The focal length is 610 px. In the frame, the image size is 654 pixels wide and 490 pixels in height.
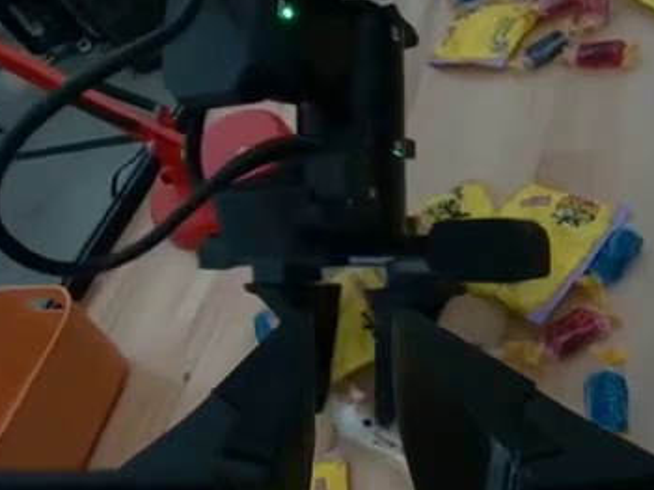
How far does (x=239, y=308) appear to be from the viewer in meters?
0.439

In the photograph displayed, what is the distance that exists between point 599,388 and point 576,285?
59 millimetres

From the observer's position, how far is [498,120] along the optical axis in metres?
0.434

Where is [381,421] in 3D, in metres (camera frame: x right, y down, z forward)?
(0.027, 0.090, 0.309)

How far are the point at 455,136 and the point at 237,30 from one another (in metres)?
0.246

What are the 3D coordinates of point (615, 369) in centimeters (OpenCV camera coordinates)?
(13.5, 5.8, 29.1)

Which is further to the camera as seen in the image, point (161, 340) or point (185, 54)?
point (161, 340)

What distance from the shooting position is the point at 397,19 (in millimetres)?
301

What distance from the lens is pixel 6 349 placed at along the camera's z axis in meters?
0.482

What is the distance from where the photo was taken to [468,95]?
467 mm

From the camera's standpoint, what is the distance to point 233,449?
0.060m

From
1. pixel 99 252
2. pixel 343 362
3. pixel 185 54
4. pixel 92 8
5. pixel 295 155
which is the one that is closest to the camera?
pixel 185 54

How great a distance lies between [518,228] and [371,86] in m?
0.095

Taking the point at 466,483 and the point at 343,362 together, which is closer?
the point at 466,483

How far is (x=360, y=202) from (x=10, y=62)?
14.87 inches

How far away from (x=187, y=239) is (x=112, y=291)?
9.1 centimetres

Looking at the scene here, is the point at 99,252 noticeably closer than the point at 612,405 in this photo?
No

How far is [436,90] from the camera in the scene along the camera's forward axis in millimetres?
488

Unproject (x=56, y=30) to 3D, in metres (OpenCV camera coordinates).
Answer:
(-1.718, -1.362, 3.698)

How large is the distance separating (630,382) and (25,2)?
13.610 ft

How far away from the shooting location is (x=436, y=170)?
431 millimetres

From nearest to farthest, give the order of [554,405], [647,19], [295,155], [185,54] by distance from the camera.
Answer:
[554,405] → [185,54] → [295,155] → [647,19]

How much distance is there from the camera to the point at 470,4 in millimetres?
542
